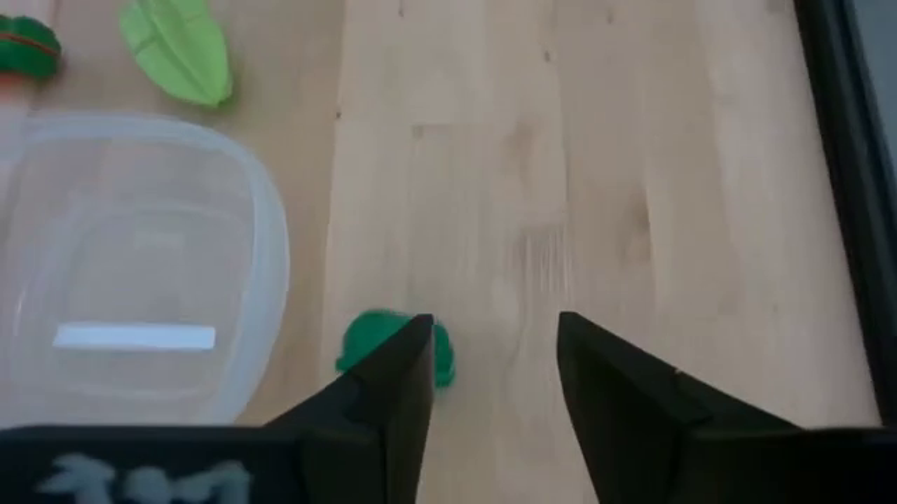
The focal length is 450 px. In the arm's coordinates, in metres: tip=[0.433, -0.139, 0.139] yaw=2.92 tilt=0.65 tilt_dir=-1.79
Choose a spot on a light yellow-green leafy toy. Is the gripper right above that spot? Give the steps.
Light yellow-green leafy toy: at (173, 32)
Spot straight below the gripper: (468, 365)
Gap right in the picture ≈ -0.173 m
Gap up in the picture ≈ 0.187 m
Picture right, in the arm's axes = (cos(yaw), sin(yaw)) = (cos(2.92), sin(2.92)) = (-0.976, 0.220)
Picture up, in the arm's axes = (-sin(yaw), cos(yaw)) = (-0.220, -0.976)
Move = gap right × picture right + gap up × picture up = -0.173 × (-0.976, 0.220) + 0.187 × (-0.220, -0.976) = (0.128, -0.221) m
New position = tip + move = (0.433, -0.139) + (0.128, -0.221) = (0.561, -0.360) m
Distance to move = √(0.128² + (-0.221)²) = 0.255 m
Lined up (within 0.02 m)? 0.255 ≥ 0.02, so no
